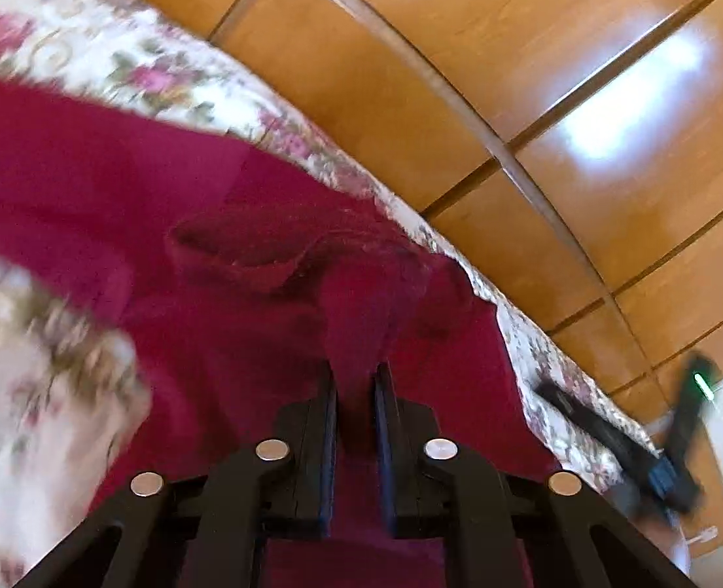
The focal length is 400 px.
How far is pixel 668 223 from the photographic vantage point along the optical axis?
0.569 meters

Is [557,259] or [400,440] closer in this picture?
[400,440]

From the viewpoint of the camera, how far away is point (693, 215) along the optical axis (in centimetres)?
54.8

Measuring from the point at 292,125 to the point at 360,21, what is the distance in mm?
167

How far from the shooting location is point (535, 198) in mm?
563

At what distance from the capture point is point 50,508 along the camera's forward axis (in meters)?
0.105

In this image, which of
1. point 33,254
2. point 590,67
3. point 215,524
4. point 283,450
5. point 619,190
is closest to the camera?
point 215,524

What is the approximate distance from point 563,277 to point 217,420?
66.5 centimetres

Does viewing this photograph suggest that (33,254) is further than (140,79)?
No

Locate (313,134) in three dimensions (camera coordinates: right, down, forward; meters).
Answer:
(-0.053, -0.173, 0.415)

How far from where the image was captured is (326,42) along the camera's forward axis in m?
0.424

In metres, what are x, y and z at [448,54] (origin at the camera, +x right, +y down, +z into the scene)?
(0.109, -0.292, 0.427)

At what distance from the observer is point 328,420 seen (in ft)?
0.306

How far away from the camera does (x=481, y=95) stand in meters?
0.463

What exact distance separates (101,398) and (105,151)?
141mm

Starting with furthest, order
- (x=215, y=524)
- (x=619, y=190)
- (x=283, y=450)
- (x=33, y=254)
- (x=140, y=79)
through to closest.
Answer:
(x=619, y=190) > (x=140, y=79) > (x=33, y=254) > (x=283, y=450) > (x=215, y=524)

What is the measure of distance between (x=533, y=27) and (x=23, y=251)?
0.545m

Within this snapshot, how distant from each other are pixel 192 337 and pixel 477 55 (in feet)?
1.501

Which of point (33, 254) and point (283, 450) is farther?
point (33, 254)

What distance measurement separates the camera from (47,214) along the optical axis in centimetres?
15.6

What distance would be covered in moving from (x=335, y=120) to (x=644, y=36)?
45.4 cm

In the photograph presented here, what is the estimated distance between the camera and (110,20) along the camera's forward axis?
0.256m

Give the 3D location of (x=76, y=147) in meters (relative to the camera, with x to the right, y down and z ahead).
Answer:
(-0.165, -0.082, 0.180)
